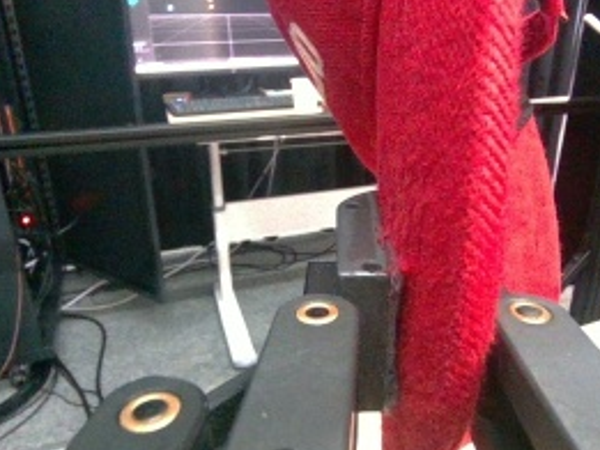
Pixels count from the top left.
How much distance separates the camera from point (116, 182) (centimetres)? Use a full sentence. Point (116, 182) is at a depth of 159.6cm.
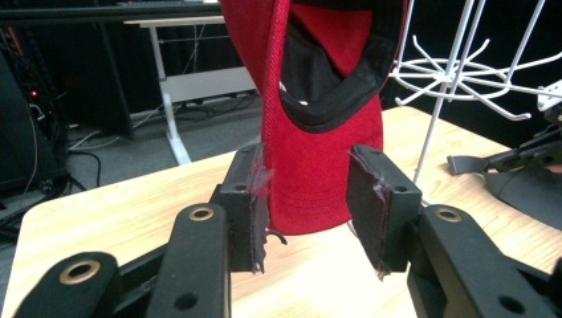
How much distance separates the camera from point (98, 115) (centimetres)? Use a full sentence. Point (98, 115) is at a depth of 154.6cm.
